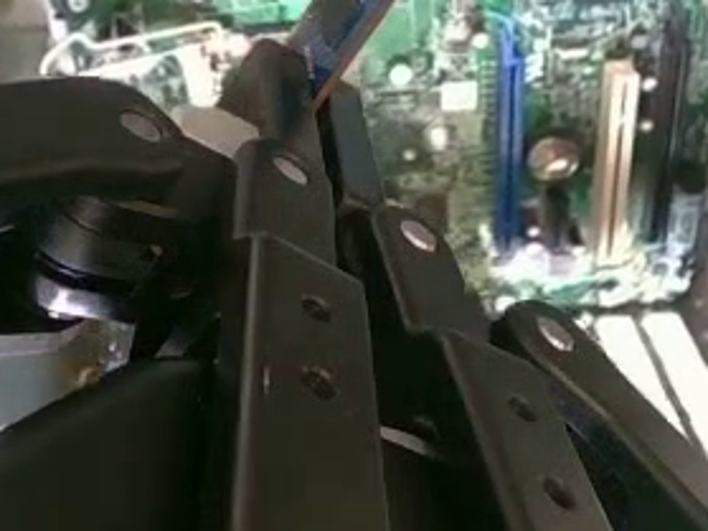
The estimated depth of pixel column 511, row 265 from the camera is 43.5 centimeters.
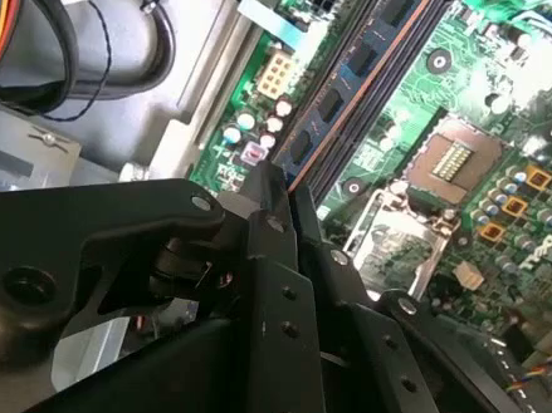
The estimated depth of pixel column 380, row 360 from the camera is 8.4 centimeters.
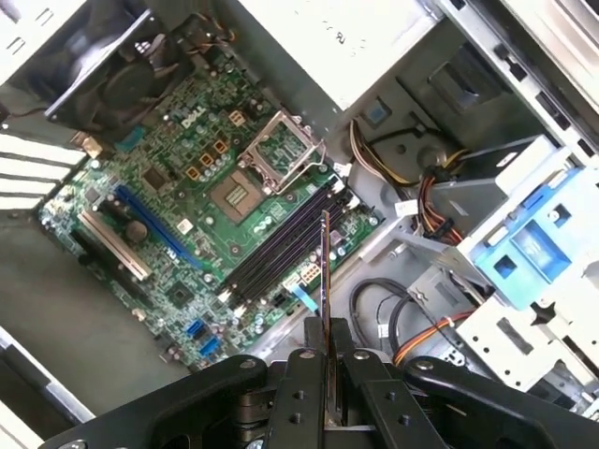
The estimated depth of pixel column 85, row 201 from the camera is 36.0 centimeters.
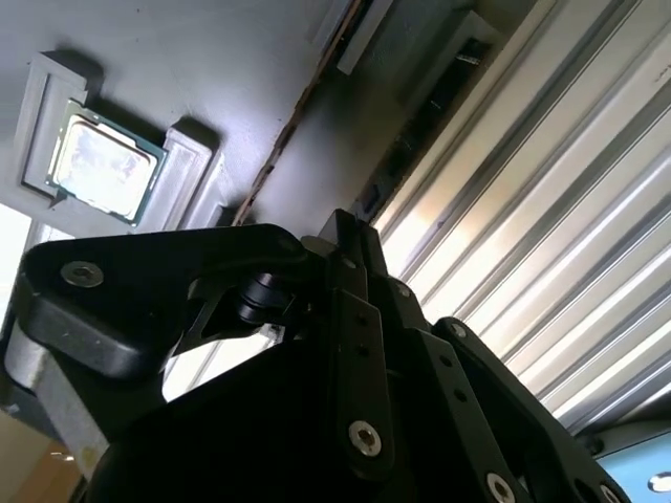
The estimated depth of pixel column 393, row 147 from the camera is 16.5 centimeters.
